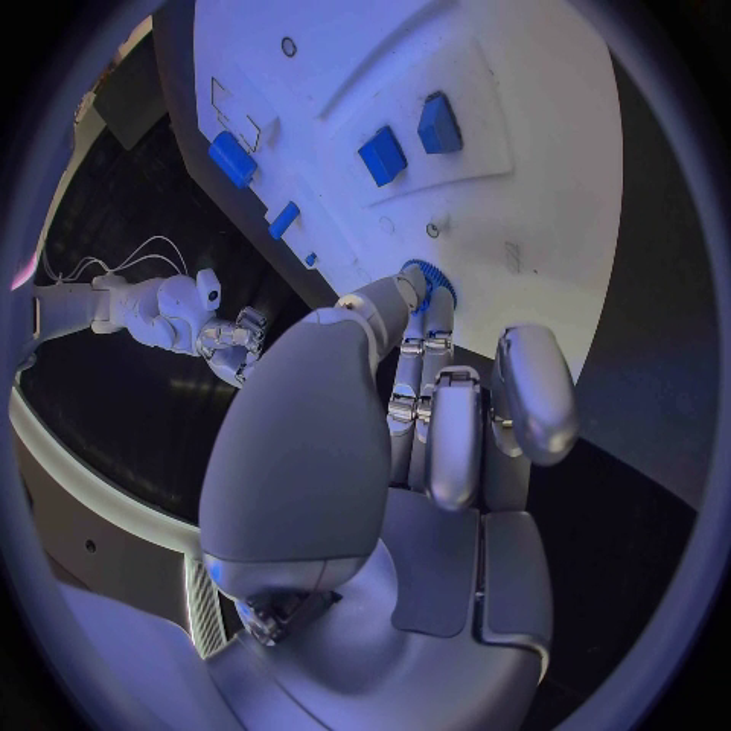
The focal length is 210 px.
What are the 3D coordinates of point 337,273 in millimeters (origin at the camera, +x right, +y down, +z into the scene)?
(-48, -114, 302)

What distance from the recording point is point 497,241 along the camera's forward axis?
0.347 ft

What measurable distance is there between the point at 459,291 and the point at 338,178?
13.0cm

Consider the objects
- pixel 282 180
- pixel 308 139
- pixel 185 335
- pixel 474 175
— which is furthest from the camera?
pixel 185 335

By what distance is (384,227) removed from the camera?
167 mm

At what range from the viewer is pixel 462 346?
0.237 metres

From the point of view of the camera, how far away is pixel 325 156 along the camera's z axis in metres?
0.133

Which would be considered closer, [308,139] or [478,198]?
[478,198]

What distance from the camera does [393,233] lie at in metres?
0.167

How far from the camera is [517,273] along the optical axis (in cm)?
11.2

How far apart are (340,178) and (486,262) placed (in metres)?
0.128

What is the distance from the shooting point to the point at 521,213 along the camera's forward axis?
8.0 centimetres

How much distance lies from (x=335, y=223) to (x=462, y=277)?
14.0 cm

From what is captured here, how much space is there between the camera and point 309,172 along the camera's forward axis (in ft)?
0.525

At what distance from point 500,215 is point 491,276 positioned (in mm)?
46

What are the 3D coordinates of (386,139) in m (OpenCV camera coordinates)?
(0.009, -0.098, 0.086)

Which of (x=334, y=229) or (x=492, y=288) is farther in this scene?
(x=334, y=229)

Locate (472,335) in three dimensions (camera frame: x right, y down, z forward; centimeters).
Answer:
(11.1, -2.7, 20.6)

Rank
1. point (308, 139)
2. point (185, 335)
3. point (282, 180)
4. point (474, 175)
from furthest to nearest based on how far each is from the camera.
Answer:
1. point (185, 335)
2. point (282, 180)
3. point (308, 139)
4. point (474, 175)

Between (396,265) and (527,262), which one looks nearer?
(527,262)

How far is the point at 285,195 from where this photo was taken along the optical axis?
0.686ft

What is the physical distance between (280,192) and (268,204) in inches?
2.58

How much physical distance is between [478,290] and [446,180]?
0.262 feet
